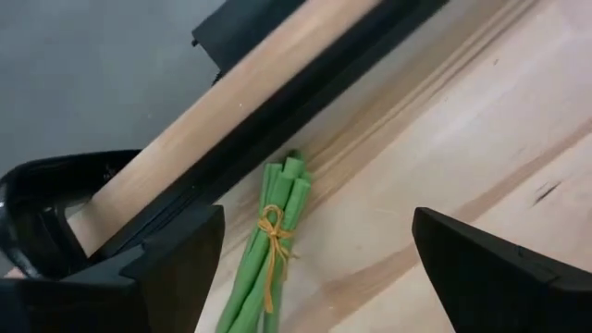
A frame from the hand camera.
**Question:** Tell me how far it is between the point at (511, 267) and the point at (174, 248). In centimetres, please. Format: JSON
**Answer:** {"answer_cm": 7.6}

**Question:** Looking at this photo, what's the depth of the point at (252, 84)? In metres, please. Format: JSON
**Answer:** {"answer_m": 0.153}

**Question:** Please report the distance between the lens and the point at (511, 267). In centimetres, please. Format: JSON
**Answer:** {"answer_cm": 6.4}

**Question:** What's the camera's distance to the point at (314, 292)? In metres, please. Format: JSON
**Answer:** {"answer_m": 0.166}

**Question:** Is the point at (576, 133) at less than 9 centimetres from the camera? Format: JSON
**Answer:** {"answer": false}

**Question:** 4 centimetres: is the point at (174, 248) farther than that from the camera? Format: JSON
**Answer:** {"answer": true}

